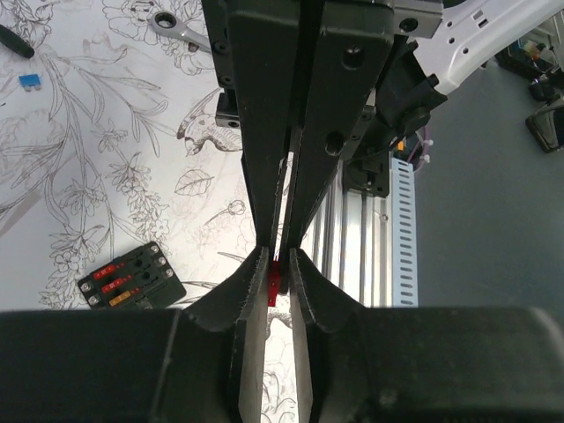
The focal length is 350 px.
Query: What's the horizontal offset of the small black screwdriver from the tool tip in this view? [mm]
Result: 291 mm left, approximately.
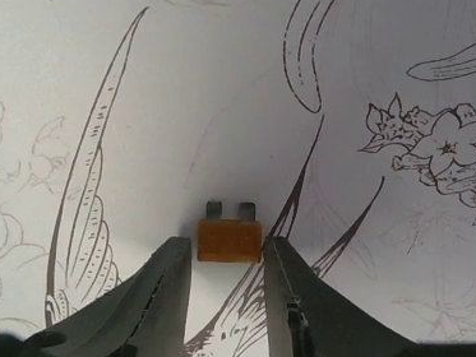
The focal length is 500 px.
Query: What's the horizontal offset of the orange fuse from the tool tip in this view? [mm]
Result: 6 mm right, approximately.
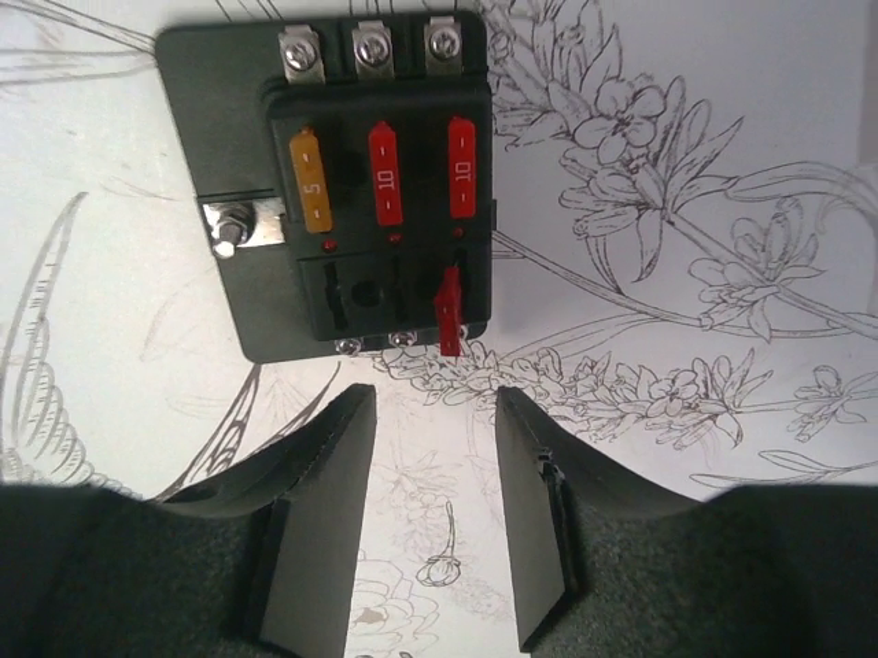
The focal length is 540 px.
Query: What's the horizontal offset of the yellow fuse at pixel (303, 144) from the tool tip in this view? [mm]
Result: 21 mm left, approximately.
